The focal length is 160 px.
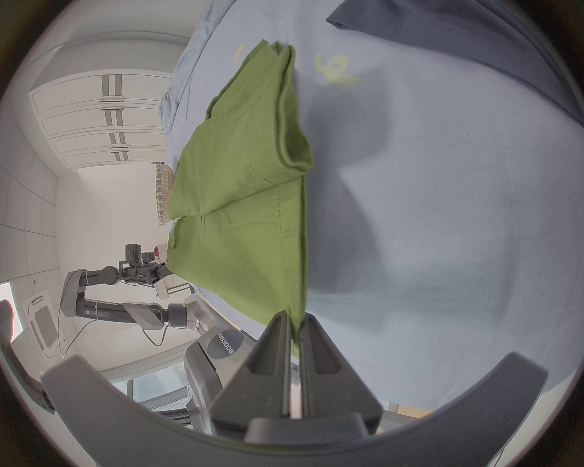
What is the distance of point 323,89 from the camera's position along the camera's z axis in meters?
0.085

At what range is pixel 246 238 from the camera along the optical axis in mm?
143

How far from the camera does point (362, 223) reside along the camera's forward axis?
0.293 feet

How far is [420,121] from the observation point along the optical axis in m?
0.053

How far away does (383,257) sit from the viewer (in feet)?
0.274

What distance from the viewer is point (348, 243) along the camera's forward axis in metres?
0.098

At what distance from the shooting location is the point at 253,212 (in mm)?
132
